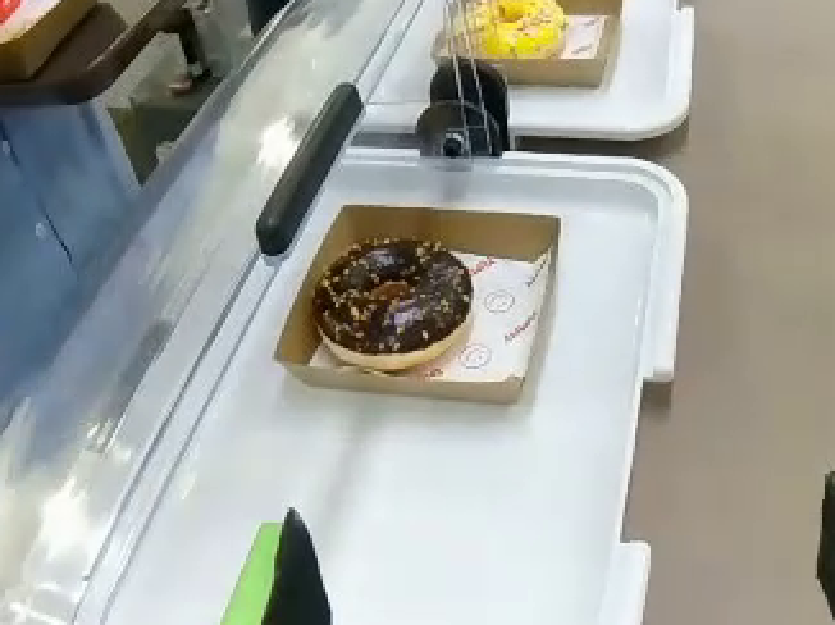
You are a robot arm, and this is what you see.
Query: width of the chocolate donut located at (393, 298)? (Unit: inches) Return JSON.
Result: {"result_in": 3.5}
